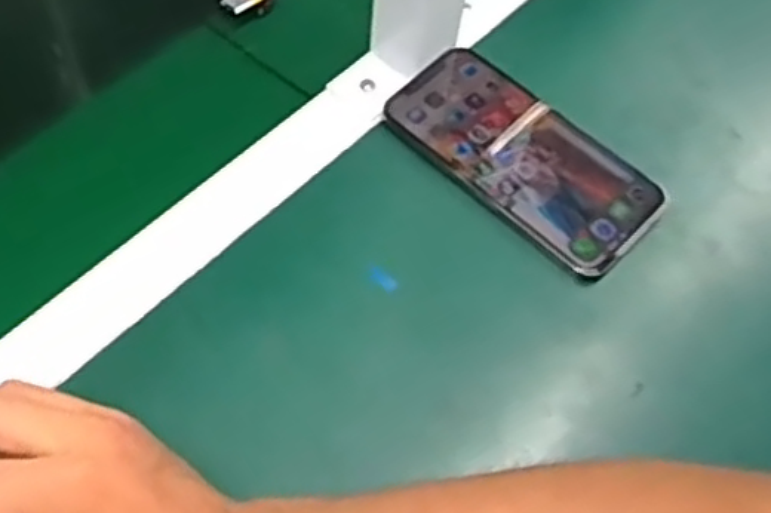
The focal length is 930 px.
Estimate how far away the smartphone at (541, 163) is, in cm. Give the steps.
Opposite edges: (411, 79), (634, 244)
Actual size parallel to the image plane ≈ 16.1 cm
Size in pixels = √((634 - 411)² + (244 - 79)²) = 277 px
Distance from the camera = focal length × actual size / size in pixels = 930 × 16.1 / 277 = 54.1 cm
